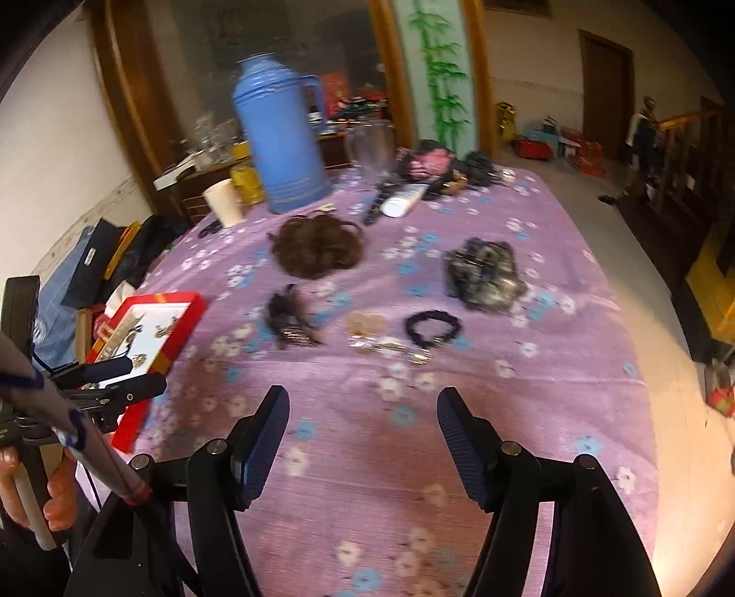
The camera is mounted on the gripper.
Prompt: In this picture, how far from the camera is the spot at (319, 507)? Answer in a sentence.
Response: Its depth is about 18.9 centimetres.

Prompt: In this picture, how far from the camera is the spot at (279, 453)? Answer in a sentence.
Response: Its depth is about 22.8 centimetres.

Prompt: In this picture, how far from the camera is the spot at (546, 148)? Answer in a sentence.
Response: Its depth is about 242.6 centimetres.

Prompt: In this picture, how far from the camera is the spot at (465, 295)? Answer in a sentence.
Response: Its depth is about 28.8 centimetres.

